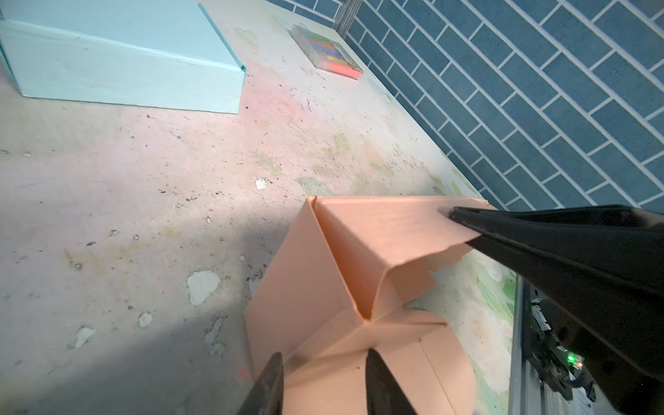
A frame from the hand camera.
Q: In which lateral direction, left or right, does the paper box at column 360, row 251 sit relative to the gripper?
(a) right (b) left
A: a
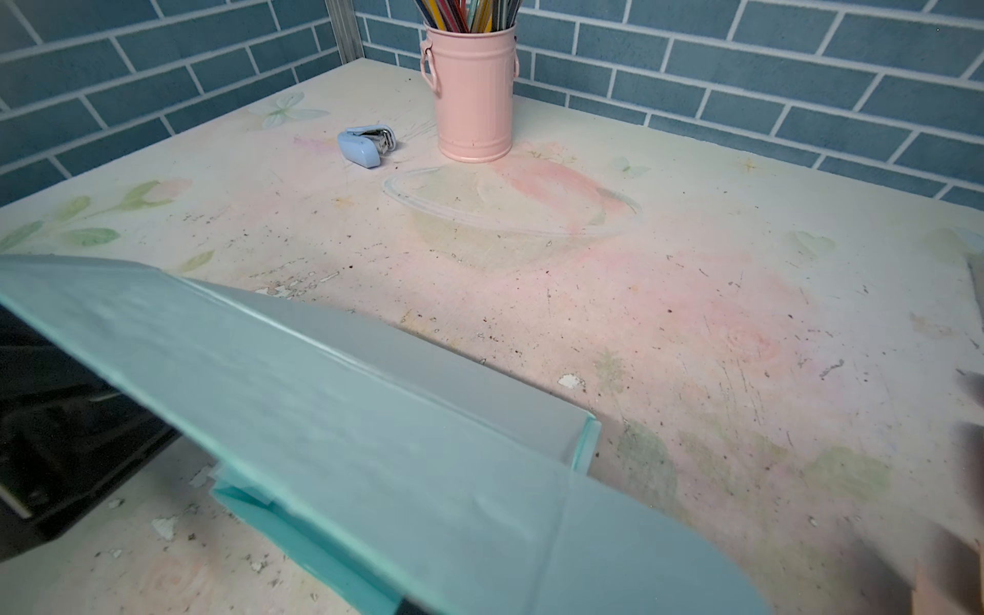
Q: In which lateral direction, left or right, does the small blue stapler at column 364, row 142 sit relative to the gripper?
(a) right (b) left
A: b
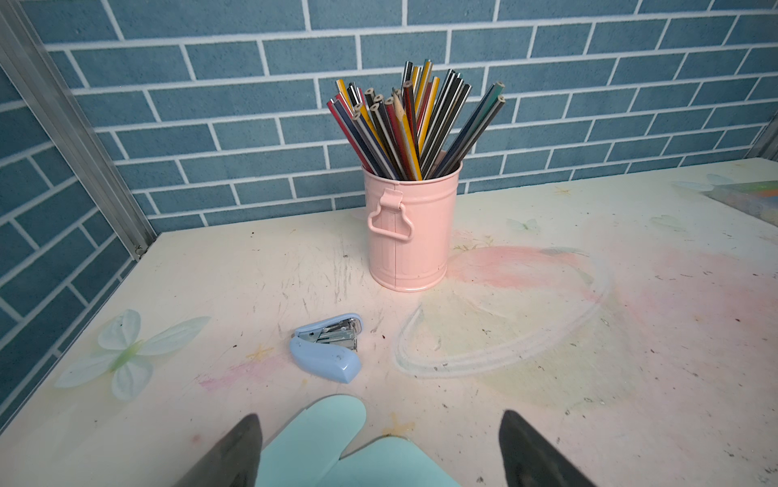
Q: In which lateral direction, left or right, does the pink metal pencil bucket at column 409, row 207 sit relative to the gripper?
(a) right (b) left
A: a
